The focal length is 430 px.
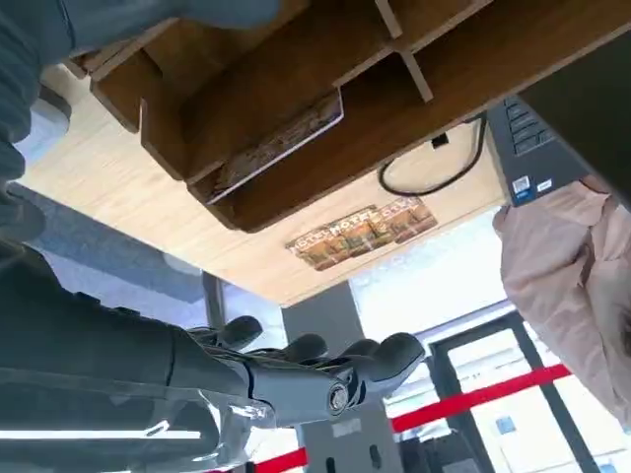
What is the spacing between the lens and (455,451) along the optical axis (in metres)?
0.980

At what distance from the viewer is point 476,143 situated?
39.7cm

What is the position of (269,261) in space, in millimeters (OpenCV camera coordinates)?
(-52, 28, 483)

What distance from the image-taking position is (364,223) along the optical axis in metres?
0.463

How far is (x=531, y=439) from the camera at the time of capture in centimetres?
286.9

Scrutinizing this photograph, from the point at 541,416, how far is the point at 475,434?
456 mm

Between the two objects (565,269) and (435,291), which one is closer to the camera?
(565,269)

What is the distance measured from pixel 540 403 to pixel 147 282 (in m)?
2.724

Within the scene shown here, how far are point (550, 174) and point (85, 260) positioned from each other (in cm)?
155.9

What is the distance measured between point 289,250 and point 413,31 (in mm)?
344

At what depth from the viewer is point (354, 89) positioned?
18.9 cm

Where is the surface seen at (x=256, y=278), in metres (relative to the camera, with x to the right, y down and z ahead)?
(-0.070, 0.050, 0.507)

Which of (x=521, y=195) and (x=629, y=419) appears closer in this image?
(x=521, y=195)

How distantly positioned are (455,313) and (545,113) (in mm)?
3011

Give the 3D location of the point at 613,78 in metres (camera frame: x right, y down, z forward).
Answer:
(0.127, -0.068, 0.183)

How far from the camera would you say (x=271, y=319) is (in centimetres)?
233.5

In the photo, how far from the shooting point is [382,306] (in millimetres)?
2589

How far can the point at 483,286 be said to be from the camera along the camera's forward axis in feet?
8.864

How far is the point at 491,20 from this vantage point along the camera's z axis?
16.6 centimetres

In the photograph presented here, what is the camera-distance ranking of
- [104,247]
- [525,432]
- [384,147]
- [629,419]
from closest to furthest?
1. [384,147]
2. [629,419]
3. [104,247]
4. [525,432]

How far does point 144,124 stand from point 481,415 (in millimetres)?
3446

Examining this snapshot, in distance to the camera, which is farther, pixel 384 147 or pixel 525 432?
pixel 525 432

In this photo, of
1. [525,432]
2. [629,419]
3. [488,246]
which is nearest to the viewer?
[629,419]
